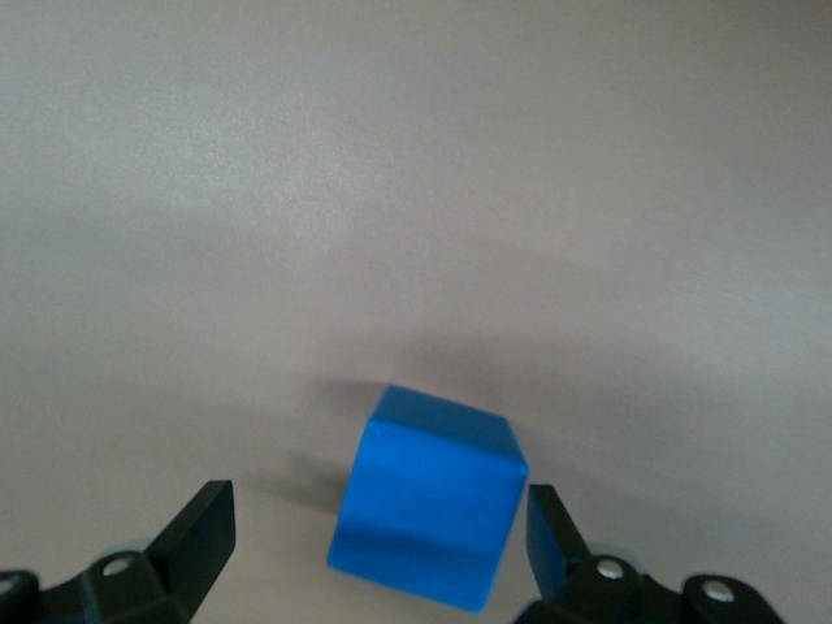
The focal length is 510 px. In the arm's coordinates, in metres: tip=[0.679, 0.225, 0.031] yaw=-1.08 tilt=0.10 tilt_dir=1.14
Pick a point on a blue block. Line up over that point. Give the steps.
Blue block: at (427, 497)
Where the gripper would land: (386, 497)
Offset right in the image ≈ 0.014 m
Offset up in the image ≈ 0.009 m
Image right, in the arm's axes = (cos(yaw), sin(yaw)) = (cos(-1.08), sin(-1.08)) = (0.471, -0.882)
Image up, in the arm's axes = (-sin(yaw), cos(yaw)) = (0.882, 0.471)
Move = offset right × image right + offset up × image up = 0.014 × (0.471, -0.882) + 0.009 × (0.882, 0.471) = (0.015, -0.008) m
Goal = tip + move = (0.679, 0.225) + (0.015, -0.008) = (0.694, 0.217) m
Distance to move = √(0.015² + (-0.008)²) = 0.017 m
Lined up before moving (within 0.02 m)? 0.017 < 0.02, so yes
